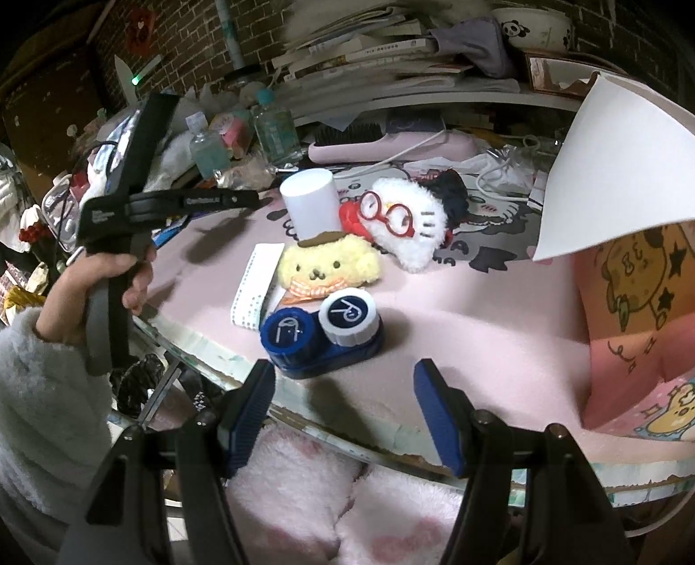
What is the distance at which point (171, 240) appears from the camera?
0.927 feet

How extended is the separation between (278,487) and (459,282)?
0.926ft

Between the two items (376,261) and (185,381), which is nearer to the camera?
(376,261)

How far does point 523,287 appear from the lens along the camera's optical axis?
0.151 meters

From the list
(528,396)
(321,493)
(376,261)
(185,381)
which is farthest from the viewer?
(185,381)

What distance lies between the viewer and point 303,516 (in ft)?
0.714

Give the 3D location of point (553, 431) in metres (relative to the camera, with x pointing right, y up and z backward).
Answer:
(0.069, -0.049, -0.061)

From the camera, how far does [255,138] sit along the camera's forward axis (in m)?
0.389

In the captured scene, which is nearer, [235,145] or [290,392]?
[290,392]

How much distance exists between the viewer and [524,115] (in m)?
0.269

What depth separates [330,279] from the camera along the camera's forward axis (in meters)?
0.160

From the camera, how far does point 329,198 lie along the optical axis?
18.4cm

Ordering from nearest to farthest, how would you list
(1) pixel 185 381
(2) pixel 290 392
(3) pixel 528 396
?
(3) pixel 528 396
(2) pixel 290 392
(1) pixel 185 381

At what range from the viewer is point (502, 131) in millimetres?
286

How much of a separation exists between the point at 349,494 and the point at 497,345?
0.264 meters

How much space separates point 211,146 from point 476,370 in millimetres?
392

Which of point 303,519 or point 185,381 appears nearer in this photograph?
point 303,519

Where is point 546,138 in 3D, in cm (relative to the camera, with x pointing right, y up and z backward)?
(26.2, 19.3, -25.1)

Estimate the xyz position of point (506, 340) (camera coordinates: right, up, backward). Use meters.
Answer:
(0.089, -0.031, -0.131)

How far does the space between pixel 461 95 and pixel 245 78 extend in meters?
0.506

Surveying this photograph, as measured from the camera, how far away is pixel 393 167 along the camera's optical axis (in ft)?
0.918

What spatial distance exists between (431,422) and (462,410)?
1.9 centimetres

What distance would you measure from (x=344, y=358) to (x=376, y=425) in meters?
0.037
